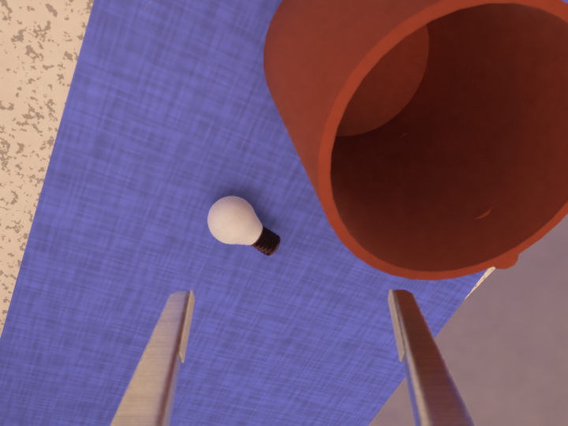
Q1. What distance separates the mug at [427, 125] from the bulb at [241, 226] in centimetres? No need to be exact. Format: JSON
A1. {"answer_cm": 9}

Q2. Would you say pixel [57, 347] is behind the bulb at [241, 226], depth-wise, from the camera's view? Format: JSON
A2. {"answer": true}

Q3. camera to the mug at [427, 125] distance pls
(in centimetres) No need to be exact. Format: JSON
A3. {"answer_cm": 20}

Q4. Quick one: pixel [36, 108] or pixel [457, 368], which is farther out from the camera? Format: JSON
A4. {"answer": "pixel [457, 368]"}

